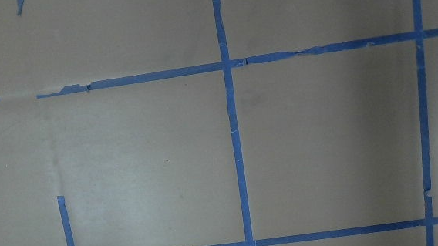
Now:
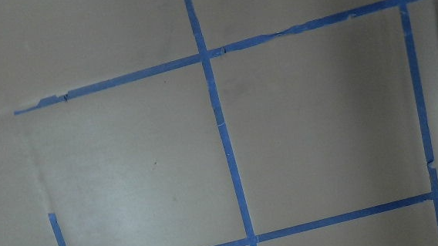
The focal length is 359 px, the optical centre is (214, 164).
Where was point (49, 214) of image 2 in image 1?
[58, 197]
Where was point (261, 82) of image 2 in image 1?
[277, 96]
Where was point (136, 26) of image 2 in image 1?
[165, 28]
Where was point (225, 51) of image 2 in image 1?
[247, 62]
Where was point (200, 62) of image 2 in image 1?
[221, 70]
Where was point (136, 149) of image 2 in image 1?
[150, 145]
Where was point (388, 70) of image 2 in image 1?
[398, 99]
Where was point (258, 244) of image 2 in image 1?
out of view
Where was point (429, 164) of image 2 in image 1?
[425, 192]
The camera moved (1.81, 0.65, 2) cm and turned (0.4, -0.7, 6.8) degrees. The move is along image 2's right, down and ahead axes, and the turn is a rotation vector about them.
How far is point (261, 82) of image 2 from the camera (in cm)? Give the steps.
In image 1: (277, 96)
Lens distortion: small
Without the rotation = (277, 96) rotated by (-0.4, 0.7, -6.8) degrees = (273, 91)
Disparity in x = 273 − 261 = 12 px
Pixels from centre = 273 − 214 = 59 px
Depth = (focal length × move right − pixels from centre × move ahead) / disparity = (359 × 1.81 − 59 × 2) / 12 = (649.79 − 118) / 12 = 531.79 / 12 = 44.3 cm
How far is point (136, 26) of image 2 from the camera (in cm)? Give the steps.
In image 1: (165, 28)
Lens distortion: small
Without the rotation = (165, 28) rotated by (-0.4, 0.7, -6.8) degrees = (154, 38)
Disparity in x = 154 − 136 = 18 px
Pixels from centre = 154 − 214 = -60 px
Depth = (focal length × move right − pixels from centre × move ahead) / disparity = (359 × 1.81 − (-60) × 2) / 18 = (649.79 − (-120)) / 18 = 769.79 / 18 = 42.8 cm
